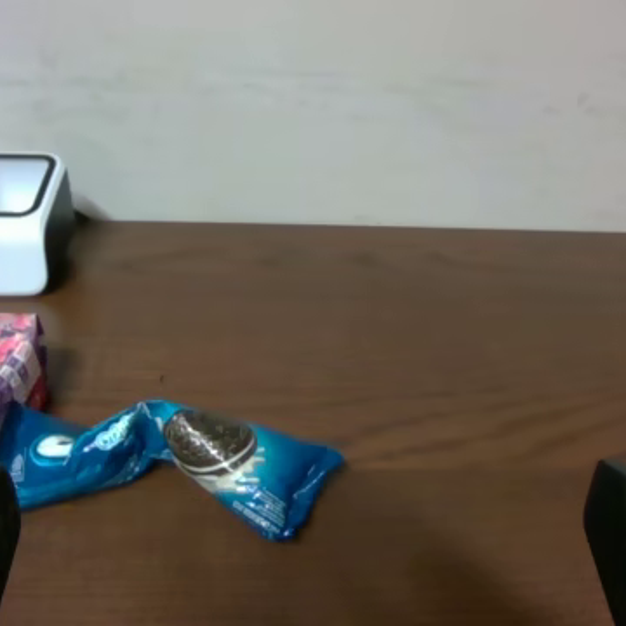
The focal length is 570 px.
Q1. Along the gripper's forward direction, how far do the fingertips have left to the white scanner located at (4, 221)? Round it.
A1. approx. 0.35 m

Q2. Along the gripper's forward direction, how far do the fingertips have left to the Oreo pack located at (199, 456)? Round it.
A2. approx. 0.15 m

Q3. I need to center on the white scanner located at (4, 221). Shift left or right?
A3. left

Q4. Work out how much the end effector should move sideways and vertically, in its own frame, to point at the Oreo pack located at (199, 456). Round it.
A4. 0.05 m to the left, 0.11 m down

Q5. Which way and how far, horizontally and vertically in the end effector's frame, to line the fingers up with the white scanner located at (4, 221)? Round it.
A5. 0.23 m to the left, 0.05 m down

